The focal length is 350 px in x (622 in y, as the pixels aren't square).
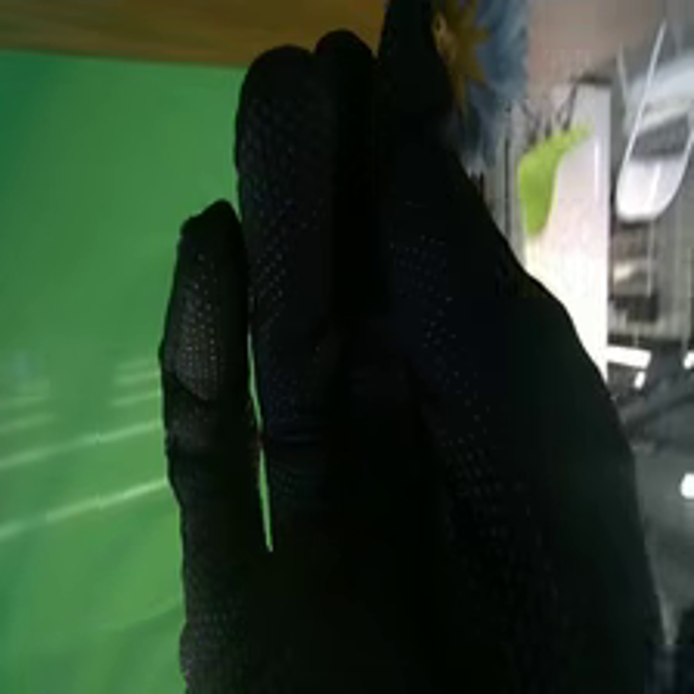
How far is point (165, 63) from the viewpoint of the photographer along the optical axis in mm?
277

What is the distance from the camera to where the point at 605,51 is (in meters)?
0.35

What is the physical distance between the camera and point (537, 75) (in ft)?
1.22

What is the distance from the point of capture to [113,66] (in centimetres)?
27.2

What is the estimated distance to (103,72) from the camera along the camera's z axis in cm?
27.1

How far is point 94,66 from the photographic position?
267 millimetres
